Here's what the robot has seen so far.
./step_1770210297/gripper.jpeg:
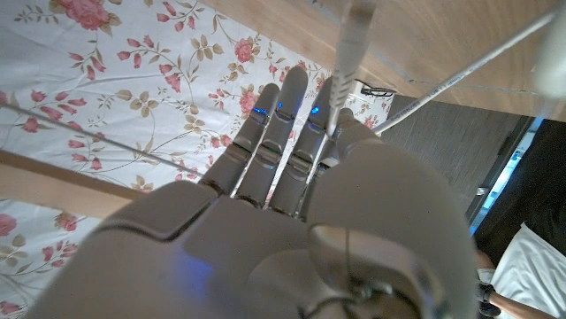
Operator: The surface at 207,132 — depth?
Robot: 0.526 meters
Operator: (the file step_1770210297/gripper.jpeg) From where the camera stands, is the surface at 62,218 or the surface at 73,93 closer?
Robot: the surface at 73,93
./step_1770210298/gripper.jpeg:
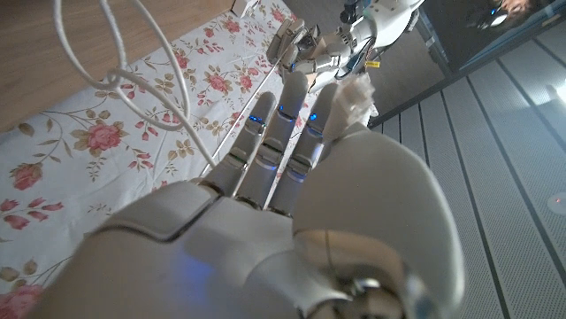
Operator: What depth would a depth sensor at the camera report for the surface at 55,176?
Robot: 0.374 meters
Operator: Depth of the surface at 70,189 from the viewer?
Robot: 0.381 meters
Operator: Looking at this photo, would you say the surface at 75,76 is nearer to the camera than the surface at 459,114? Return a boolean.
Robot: true
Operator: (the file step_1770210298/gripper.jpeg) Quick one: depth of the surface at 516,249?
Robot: 0.919 meters
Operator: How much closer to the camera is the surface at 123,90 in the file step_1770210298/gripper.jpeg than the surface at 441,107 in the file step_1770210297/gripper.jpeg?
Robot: 1.071 meters
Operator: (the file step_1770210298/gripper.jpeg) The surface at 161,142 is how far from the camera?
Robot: 0.500 meters
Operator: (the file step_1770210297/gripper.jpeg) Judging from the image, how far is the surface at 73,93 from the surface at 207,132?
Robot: 0.249 meters
